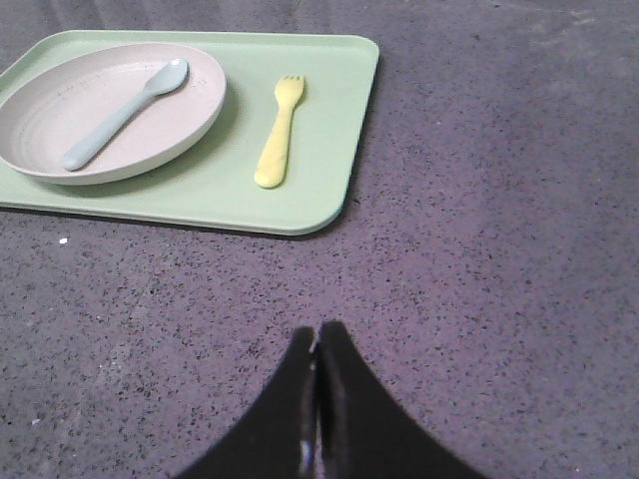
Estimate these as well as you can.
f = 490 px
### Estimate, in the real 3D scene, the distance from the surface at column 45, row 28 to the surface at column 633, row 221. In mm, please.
641 mm.

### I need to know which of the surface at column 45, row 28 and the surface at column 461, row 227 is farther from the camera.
The surface at column 45, row 28.

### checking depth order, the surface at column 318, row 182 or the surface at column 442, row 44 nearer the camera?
The surface at column 318, row 182.

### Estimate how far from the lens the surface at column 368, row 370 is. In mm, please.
91 mm.

